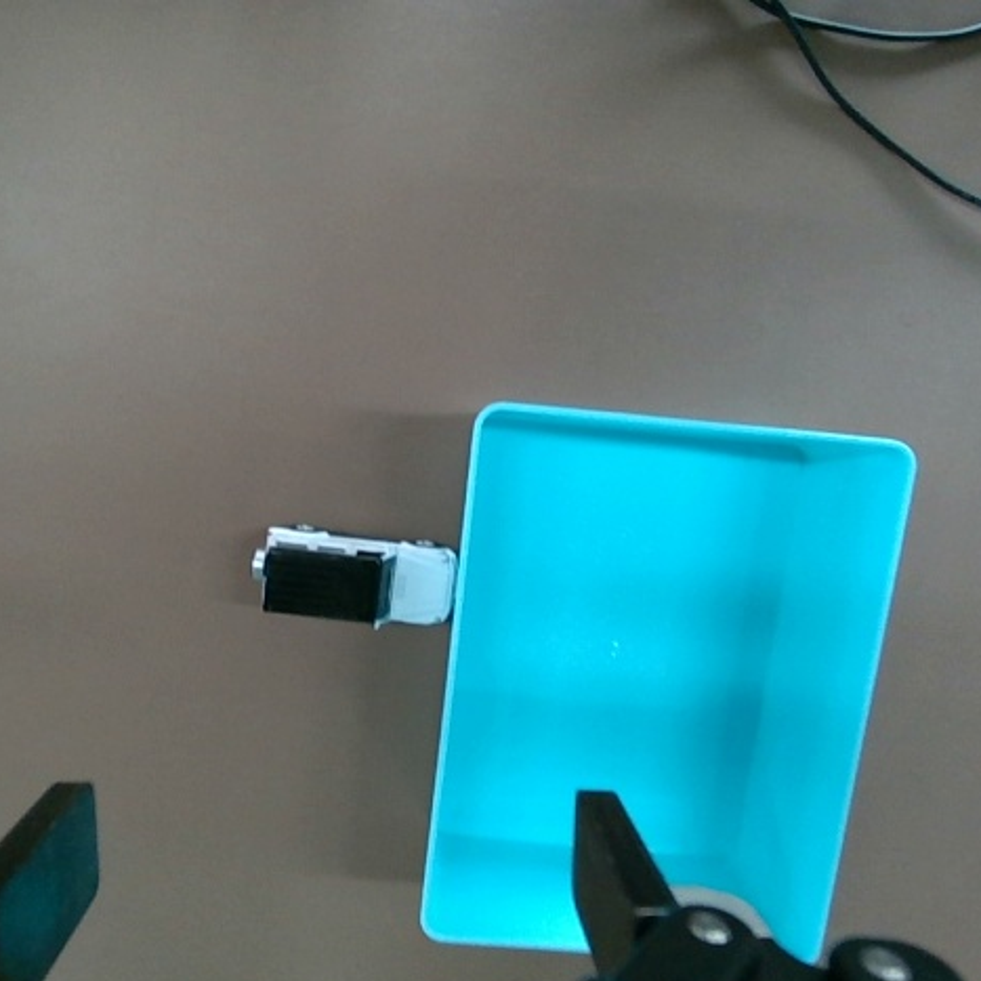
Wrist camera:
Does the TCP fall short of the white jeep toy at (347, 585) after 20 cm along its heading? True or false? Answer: true
